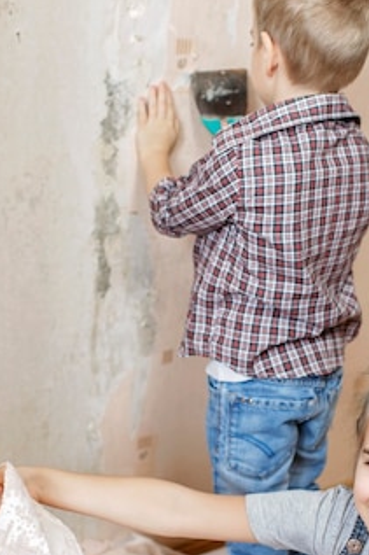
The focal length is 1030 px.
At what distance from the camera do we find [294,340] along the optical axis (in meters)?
1.46

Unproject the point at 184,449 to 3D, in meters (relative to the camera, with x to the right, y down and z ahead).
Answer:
(0.00, 0.30, 1.81)

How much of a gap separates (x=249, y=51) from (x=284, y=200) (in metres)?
0.36

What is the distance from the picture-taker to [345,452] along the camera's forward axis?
6.83 ft

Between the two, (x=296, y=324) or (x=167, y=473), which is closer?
(x=296, y=324)

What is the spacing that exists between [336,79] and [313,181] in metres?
0.15

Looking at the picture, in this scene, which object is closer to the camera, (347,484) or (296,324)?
(296,324)

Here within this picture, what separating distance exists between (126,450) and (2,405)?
26cm

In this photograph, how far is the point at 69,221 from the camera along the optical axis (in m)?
1.54

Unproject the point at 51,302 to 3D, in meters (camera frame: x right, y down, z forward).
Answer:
(-0.20, 0.04, 1.57)

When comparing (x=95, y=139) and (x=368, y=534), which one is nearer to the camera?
(x=368, y=534)

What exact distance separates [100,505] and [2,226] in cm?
49

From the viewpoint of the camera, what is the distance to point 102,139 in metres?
1.53

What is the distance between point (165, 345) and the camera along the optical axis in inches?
67.6

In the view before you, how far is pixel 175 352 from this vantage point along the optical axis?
1730 mm

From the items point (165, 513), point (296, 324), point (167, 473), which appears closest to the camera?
point (165, 513)

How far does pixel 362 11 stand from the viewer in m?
1.41

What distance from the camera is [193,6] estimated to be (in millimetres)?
1552

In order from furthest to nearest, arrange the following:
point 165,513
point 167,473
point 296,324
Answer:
point 167,473, point 296,324, point 165,513

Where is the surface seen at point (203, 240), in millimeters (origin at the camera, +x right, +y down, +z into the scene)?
(28, -53, 1516)

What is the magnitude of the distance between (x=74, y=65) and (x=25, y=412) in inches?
20.8

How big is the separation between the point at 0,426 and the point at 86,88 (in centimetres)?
52

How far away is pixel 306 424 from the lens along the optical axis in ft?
5.11
